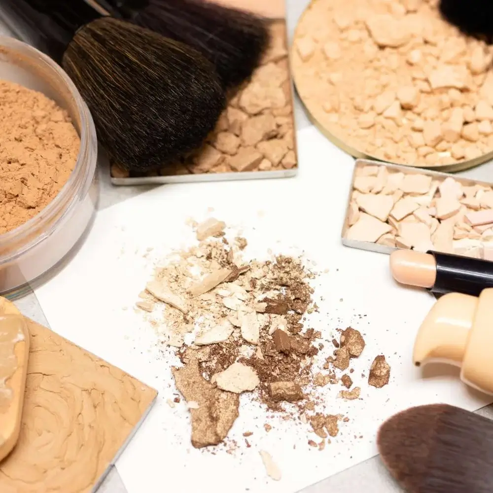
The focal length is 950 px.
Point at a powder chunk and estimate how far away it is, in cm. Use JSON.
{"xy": [209, 406], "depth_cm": 27.4}
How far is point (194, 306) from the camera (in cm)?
28.5
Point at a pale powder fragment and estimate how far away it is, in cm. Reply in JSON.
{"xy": [236, 378], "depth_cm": 27.5}
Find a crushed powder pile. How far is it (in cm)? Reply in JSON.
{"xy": [248, 336], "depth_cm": 28.0}
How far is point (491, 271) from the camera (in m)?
0.274
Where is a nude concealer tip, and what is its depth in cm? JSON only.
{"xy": [413, 268], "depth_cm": 27.6}
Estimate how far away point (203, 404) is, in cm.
27.3
